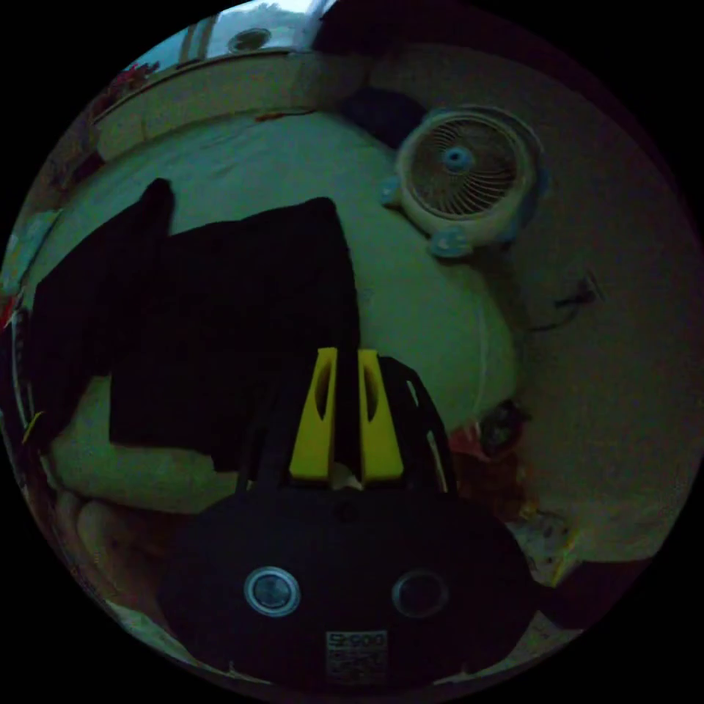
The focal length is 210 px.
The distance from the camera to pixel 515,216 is 24.9 centimeters.
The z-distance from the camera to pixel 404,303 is 34.6 centimeters.
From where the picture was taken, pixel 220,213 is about 31.6 centimeters away.
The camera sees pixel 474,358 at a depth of 36.0 centimeters.
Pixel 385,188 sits 38.5 centimeters from the camera.
